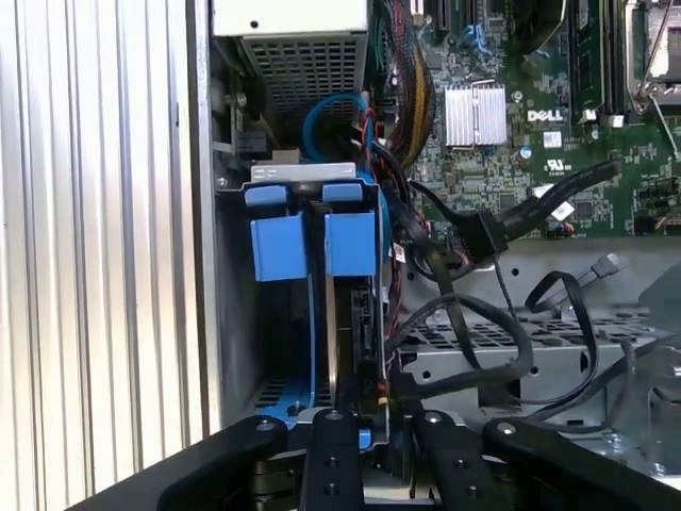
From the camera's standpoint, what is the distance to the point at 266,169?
177 millimetres

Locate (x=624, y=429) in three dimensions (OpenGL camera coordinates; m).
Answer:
(0.146, -0.088, -0.216)

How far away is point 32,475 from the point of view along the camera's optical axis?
33.4cm

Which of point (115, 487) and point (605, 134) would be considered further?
point (605, 134)

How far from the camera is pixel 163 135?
13.16 inches

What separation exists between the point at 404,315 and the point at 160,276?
196 mm

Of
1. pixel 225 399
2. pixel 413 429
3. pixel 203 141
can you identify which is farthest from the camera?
pixel 225 399

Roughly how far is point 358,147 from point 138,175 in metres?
0.196

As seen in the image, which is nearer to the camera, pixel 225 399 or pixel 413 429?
pixel 413 429

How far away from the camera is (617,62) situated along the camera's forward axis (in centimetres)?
29.7

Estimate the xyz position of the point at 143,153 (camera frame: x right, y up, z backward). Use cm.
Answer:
(-15.9, 8.5, -33.4)

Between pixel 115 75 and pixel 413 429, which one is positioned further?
pixel 115 75

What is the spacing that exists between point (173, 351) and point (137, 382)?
3.9cm

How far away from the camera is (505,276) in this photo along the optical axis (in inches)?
12.79

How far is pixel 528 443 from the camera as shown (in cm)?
9.7

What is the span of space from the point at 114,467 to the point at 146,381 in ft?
0.246

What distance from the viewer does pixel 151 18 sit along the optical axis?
1.093 feet

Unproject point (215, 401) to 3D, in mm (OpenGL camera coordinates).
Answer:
(-51, -57, -168)

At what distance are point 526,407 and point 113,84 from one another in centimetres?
37.4

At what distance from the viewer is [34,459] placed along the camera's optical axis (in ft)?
1.097

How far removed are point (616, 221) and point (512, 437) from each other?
0.914 feet

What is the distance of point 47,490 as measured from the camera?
1.098 feet

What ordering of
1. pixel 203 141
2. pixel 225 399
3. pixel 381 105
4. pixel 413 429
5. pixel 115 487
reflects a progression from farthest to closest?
pixel 381 105 > pixel 225 399 > pixel 203 141 > pixel 413 429 > pixel 115 487
